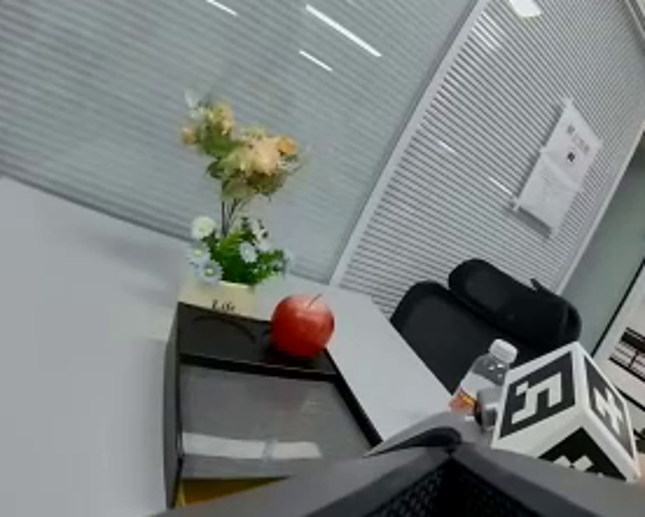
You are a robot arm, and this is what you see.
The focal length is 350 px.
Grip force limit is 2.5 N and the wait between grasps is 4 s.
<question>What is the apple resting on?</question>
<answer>The black-framed box</answer>
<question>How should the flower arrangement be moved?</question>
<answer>Grip it by its pot and keep it upright so the flowers aren't crushed.</answer>
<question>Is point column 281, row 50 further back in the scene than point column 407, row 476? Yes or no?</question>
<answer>yes</answer>
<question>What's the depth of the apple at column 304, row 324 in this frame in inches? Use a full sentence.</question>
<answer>Seen from the camera, the apple at column 304, row 324 lies at a depth of 17.5 inches.</answer>
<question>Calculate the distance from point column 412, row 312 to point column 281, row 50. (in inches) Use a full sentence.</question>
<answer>A string stretched from point column 412, row 312 to point column 281, row 50 would measure 31.0 inches.</answer>
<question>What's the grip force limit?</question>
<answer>2.5 N</answer>
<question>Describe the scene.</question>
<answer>A tilted view shows a pale table holding a flower arrangement and a black-framed box with a fruit on it. A black office chair, a clear bottle and a cube with black-and-white markers are off to the right. Behind them are glass panels with blinds and a paper notice.</answer>
